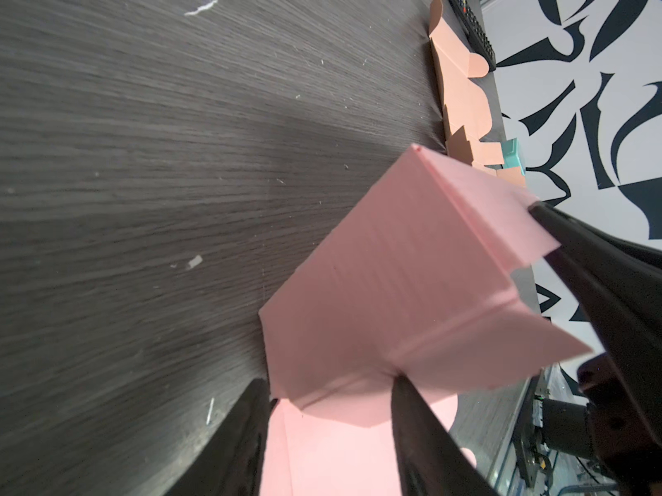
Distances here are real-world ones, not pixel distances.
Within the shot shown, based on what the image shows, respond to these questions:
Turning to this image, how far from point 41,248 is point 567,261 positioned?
0.177m

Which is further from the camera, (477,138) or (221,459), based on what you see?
(477,138)

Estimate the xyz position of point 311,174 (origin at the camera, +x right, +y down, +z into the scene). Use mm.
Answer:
(-12, -43, 171)

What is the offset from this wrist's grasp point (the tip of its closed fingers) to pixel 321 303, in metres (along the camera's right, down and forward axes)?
(-0.002, -0.028, 0.008)

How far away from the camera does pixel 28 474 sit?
3.12 inches

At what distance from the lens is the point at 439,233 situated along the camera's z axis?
73 millimetres

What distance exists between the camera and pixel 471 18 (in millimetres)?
460

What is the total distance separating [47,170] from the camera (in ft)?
0.286

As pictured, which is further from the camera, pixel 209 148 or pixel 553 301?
pixel 553 301

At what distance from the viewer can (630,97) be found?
0.524 m

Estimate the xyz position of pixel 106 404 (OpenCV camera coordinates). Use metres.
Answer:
(-0.074, 0.048, 0.092)

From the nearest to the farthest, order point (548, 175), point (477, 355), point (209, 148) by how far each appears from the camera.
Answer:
1. point (477, 355)
2. point (209, 148)
3. point (548, 175)

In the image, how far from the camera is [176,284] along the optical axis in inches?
4.35

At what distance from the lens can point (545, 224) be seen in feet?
0.357

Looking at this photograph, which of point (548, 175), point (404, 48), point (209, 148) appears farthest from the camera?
point (548, 175)

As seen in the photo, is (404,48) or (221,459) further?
(404,48)

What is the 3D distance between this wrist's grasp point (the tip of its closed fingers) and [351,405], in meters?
0.027

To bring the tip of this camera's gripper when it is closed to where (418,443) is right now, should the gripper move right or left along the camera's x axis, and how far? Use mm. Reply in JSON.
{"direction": "right", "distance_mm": 23}

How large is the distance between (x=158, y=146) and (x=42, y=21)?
0.154 ft

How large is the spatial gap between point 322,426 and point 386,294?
0.106 m

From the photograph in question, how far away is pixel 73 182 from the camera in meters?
0.091

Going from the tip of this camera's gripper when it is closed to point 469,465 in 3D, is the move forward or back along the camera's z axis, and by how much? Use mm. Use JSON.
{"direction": "back", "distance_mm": 34}

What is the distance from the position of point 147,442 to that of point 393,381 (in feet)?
0.290

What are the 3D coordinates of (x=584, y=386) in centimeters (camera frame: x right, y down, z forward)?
(12.3, 6.3, 14.0)

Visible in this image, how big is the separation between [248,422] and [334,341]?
36mm

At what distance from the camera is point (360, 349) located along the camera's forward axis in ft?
0.302

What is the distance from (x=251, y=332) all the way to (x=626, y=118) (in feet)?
2.543
